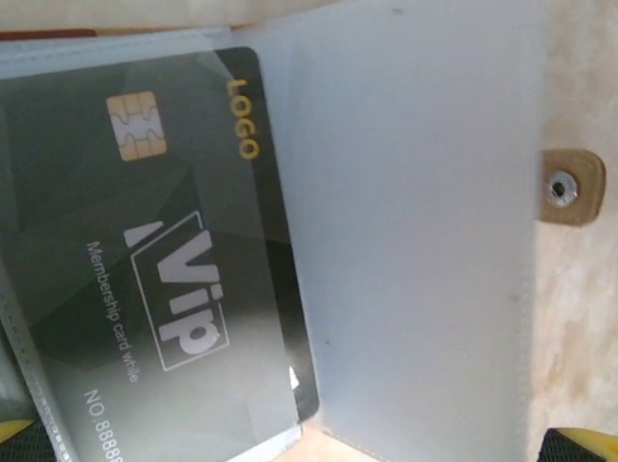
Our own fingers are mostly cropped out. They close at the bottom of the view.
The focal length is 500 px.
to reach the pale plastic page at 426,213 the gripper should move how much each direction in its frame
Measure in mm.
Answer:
Right by 23 mm / up by 42 mm / forward by 15 mm
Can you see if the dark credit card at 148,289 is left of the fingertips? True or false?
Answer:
True
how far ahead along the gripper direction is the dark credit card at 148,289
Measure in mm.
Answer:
17 mm
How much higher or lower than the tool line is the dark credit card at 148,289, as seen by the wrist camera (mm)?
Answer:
Up by 25 mm
